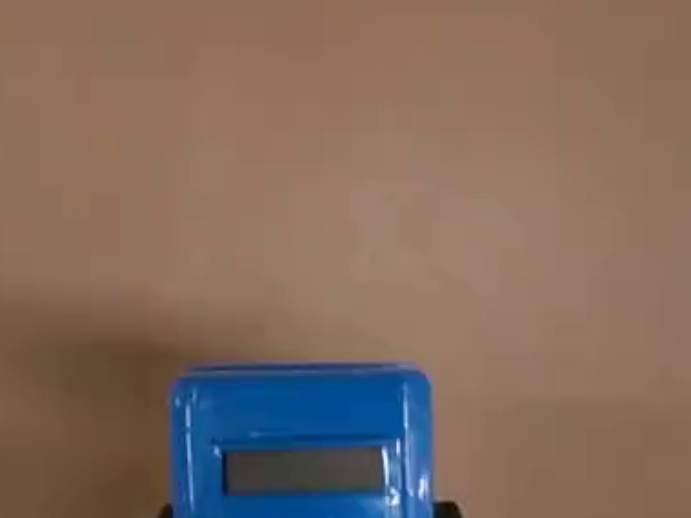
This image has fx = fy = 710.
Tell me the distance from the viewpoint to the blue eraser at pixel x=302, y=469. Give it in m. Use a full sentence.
The depth of the blue eraser at pixel x=302, y=469 is 0.131 m.

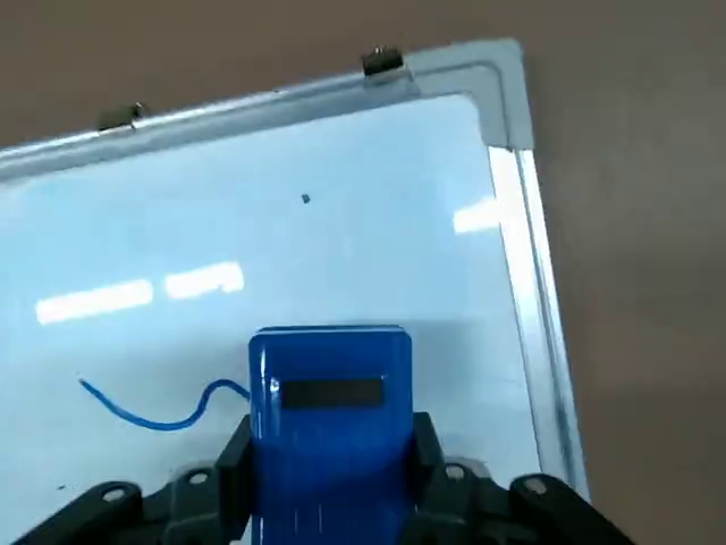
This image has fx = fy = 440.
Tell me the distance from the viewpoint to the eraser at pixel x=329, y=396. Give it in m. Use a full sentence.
The depth of the eraser at pixel x=329, y=396 is 0.131 m.

